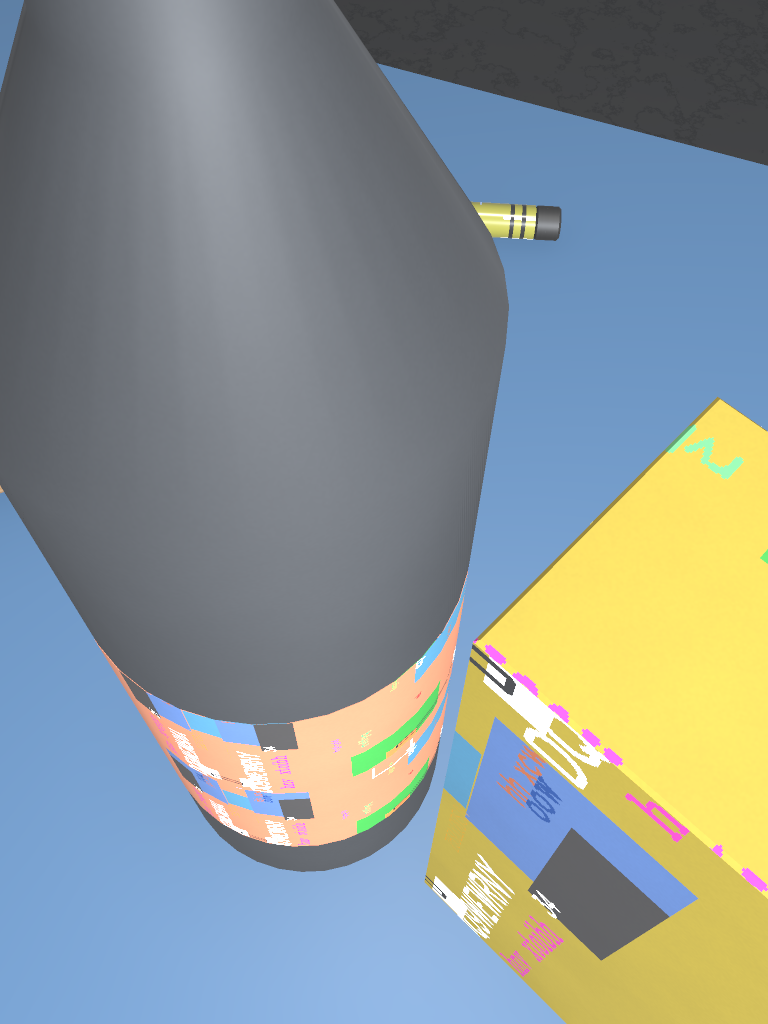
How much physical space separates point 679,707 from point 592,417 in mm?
288

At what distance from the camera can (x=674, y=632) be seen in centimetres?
16.5

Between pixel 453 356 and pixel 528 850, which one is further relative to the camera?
pixel 528 850

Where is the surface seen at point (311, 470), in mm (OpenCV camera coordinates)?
(-10, -6, 140)

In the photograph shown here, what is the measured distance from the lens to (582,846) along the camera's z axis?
19.3 centimetres

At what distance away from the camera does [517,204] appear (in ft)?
1.558

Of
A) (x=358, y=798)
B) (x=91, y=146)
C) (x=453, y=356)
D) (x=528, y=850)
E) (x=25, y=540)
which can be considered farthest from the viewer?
(x=25, y=540)

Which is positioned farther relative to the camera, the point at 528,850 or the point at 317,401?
the point at 528,850

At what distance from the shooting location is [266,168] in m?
0.119

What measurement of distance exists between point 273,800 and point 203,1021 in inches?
4.23

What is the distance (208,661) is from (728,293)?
1.184 feet

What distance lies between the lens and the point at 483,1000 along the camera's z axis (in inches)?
12.90

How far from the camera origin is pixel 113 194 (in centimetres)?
11.8

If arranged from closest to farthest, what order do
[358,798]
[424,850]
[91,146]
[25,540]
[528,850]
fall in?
1. [91,146]
2. [528,850]
3. [358,798]
4. [424,850]
5. [25,540]

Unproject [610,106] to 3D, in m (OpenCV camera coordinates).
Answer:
(0.326, -0.583, 1.513)

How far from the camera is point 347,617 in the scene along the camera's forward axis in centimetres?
17.5

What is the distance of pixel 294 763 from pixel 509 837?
0.164 ft

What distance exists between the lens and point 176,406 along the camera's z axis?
13.2cm

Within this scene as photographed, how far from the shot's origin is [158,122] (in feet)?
0.372

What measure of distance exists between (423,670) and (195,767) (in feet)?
0.227

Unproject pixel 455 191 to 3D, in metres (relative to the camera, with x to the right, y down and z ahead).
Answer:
(0.010, -0.047, 0.154)

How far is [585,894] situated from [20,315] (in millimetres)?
156

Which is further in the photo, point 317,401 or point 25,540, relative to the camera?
point 25,540
